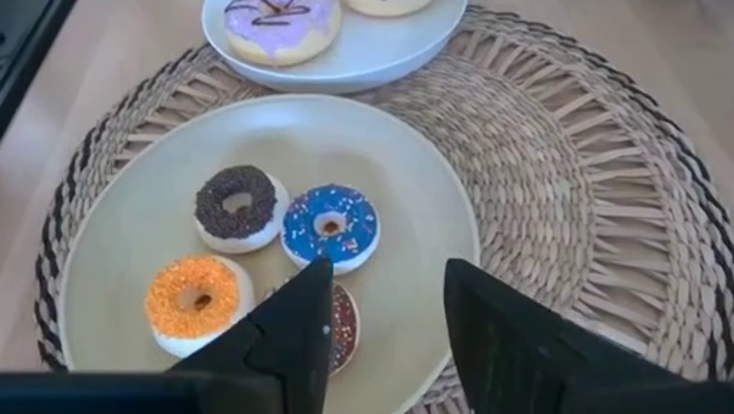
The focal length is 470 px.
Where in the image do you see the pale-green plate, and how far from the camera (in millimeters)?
(431, 186), 242 millimeters

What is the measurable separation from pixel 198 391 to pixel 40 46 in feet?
1.525

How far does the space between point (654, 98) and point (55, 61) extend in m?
0.448

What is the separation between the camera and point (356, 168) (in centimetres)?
26.6

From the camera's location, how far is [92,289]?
0.219 metres

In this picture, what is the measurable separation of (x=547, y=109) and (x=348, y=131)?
12.9cm

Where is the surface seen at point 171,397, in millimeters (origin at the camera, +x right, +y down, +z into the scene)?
(-15, 14, 34)

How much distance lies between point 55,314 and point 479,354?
23.7 centimetres

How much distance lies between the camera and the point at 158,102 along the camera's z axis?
1.083ft

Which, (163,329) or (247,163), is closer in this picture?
(163,329)

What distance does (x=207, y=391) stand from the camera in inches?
1.39

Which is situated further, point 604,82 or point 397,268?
point 604,82

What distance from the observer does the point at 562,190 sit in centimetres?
26.1

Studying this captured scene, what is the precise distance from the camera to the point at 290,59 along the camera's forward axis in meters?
0.316

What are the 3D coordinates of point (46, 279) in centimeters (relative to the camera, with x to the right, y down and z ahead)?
(-17.6, 4.0, 24.6)

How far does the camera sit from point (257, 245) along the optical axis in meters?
0.234

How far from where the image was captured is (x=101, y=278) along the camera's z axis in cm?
22.4

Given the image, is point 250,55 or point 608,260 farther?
point 250,55
